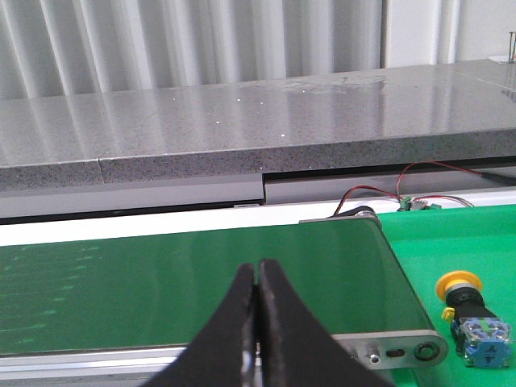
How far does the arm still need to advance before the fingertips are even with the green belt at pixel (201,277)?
183 mm.

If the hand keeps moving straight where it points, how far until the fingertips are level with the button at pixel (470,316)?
164 mm.

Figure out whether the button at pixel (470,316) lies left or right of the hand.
Right.

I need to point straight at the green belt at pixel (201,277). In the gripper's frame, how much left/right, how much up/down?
Left 49 mm; down 117 mm.

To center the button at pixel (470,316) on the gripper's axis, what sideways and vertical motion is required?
Right 166 mm; down 139 mm.

